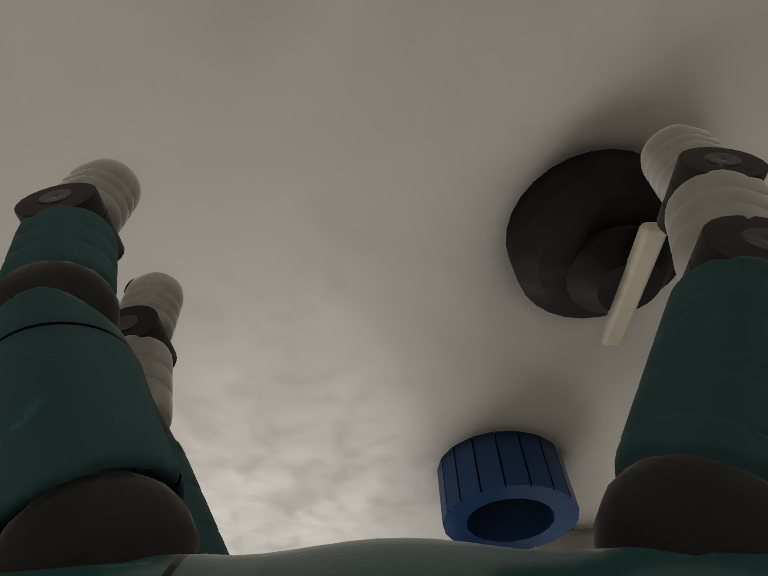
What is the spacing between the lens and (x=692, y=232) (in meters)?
0.083

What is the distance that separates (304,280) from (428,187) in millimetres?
72

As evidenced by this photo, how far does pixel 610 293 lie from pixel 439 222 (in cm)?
7.2

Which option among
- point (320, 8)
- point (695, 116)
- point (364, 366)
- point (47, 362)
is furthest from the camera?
point (364, 366)

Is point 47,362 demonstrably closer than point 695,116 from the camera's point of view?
Yes

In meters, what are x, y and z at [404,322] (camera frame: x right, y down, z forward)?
(0.010, 0.017, 0.232)

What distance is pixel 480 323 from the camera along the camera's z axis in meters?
0.233

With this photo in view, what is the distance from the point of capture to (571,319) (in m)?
0.231

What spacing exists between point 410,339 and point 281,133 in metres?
0.118

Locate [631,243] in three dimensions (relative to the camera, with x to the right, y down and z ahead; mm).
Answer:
(85, -15, 161)

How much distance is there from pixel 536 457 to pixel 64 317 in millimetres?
264

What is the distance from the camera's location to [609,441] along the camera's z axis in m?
0.292

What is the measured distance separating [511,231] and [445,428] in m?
0.142

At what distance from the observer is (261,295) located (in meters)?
0.222

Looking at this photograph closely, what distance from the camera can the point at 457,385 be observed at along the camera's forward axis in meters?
0.260

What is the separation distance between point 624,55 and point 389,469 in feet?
0.858

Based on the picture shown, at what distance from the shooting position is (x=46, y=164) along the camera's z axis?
18.2 cm

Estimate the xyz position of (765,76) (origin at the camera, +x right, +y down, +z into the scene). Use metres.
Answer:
(0.133, -0.074, 0.164)

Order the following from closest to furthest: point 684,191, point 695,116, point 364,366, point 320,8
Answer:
point 684,191, point 320,8, point 695,116, point 364,366

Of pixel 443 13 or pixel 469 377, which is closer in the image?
pixel 443 13

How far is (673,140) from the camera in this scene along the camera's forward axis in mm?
111

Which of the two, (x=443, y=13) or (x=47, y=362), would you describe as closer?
(x=47, y=362)

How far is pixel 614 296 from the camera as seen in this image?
0.169m
